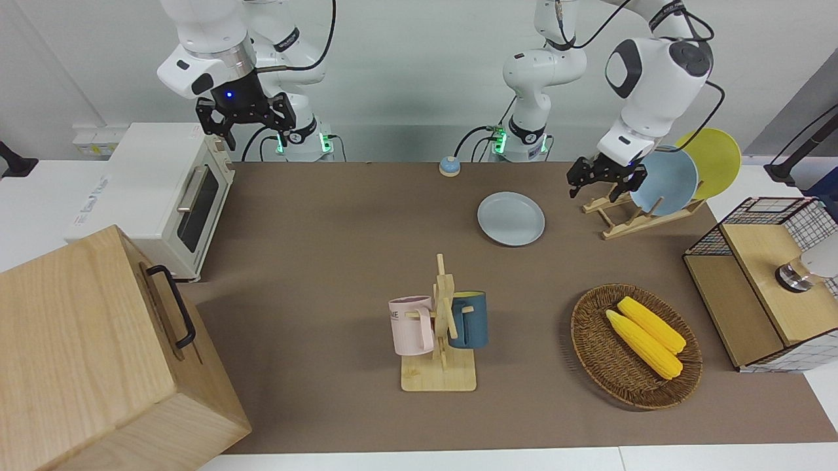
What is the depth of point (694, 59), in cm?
62.6
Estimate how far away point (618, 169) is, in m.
0.791
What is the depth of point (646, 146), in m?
0.720
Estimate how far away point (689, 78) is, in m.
0.626
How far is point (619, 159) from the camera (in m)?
0.720
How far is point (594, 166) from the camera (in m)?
0.828
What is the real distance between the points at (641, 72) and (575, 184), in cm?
25.5
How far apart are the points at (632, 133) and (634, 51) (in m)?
0.140
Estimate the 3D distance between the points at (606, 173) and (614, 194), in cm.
9.5
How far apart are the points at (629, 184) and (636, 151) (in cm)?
17.9
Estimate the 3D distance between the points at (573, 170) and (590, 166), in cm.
3.4
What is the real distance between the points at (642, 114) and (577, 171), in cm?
17.3
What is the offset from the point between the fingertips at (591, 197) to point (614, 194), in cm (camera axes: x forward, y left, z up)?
-1.4, -4.5, 0.5
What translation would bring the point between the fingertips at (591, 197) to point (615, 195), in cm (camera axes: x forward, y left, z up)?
-1.9, -4.5, 0.3
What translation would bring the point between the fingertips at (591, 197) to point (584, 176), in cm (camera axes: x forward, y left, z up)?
-4.1, 3.2, 4.0
